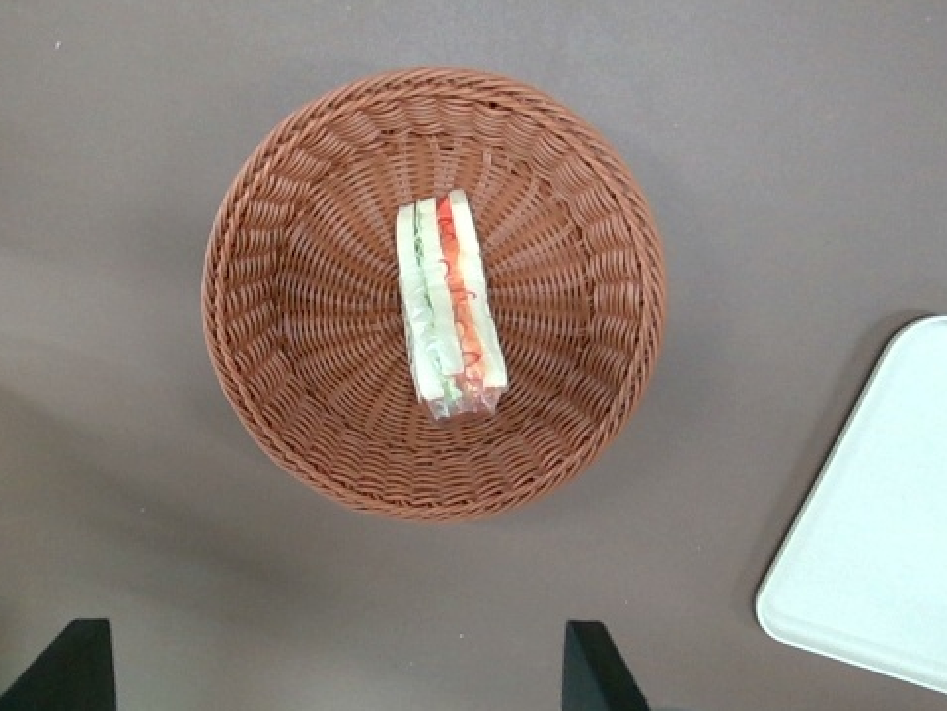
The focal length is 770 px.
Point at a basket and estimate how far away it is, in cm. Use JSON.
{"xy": [302, 301], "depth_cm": 53.8}
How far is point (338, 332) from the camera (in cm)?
54.3
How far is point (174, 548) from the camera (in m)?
0.627
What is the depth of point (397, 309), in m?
0.533
